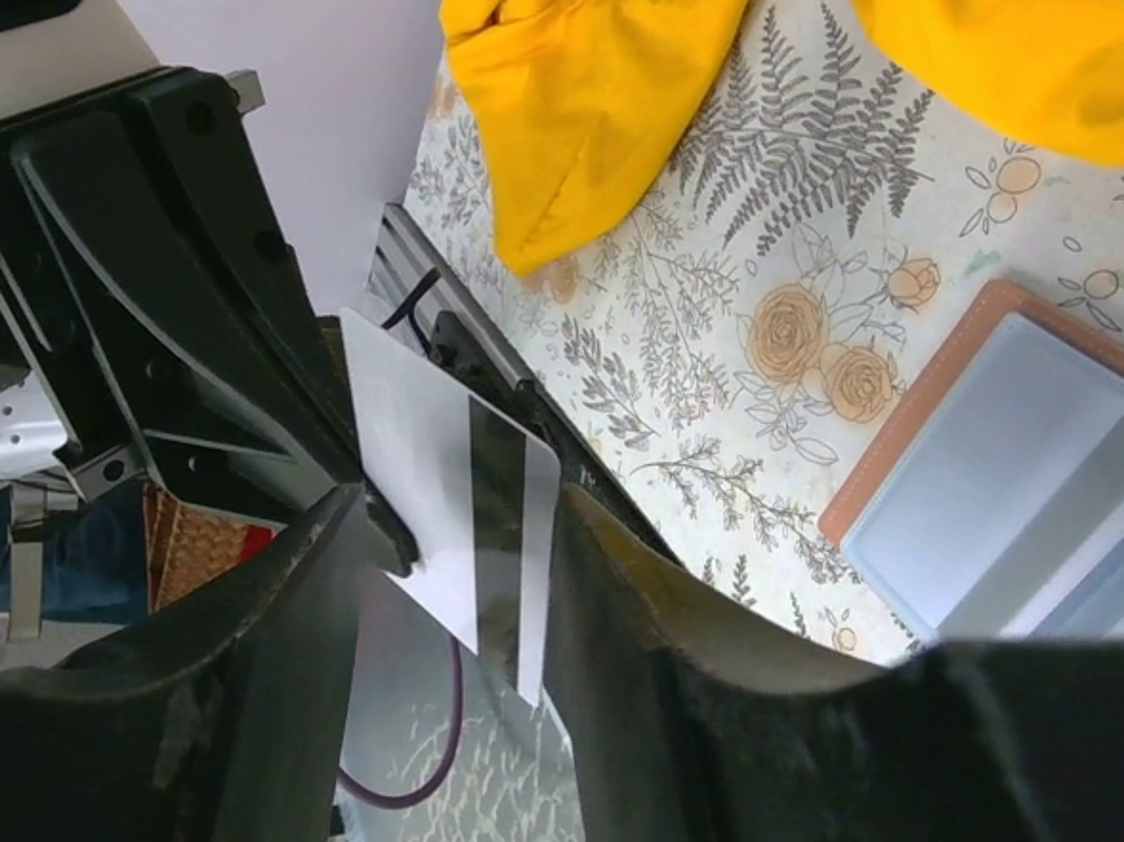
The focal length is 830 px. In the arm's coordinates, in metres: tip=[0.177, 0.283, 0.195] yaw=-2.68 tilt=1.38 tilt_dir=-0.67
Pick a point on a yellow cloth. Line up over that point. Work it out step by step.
Yellow cloth: pixel (1079, 29)
Spot straight below the gripper: (474, 495)
Gap right in the image ~ 0.033 m
Gap up in the image ~ 0.122 m
Image right, in the arm's axes = (cos(yaw), sin(yaw)) = (cos(-2.68), sin(-2.68)) = (-0.895, -0.445)
Image up, in the arm's axes = (-sin(yaw), cos(yaw)) = (0.445, -0.895)
Move = gap right * image right + gap up * image up = 0.033 * (-0.895, -0.445) + 0.122 * (0.445, -0.895) = (0.025, -0.124) m
Goal = tip + move = (0.177, 0.283) + (0.025, -0.124) = (0.202, 0.159) m
Length of the move = sqrt(0.025**2 + (-0.124)**2) = 0.126 m
Lined up already (within 0.02 m)? 0.126 >= 0.02, so no
